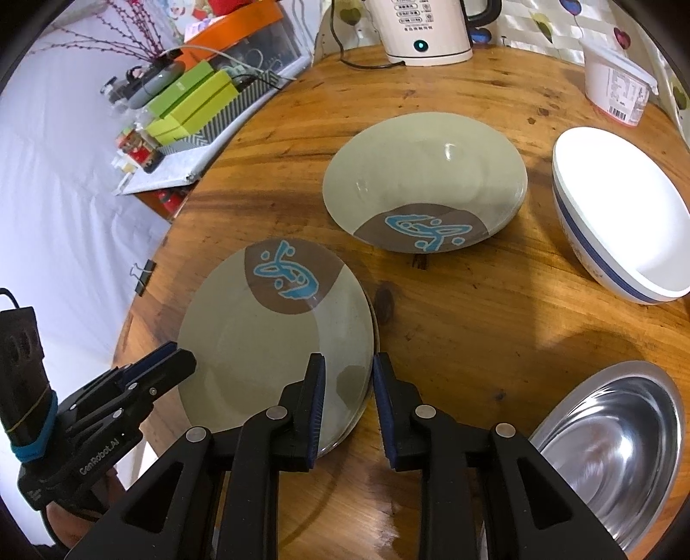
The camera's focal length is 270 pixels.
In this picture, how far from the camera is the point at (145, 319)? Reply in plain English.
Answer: The point at (145, 319) lies at roughly 0.25 meters from the camera.
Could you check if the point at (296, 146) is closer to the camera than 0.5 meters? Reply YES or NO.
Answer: YES
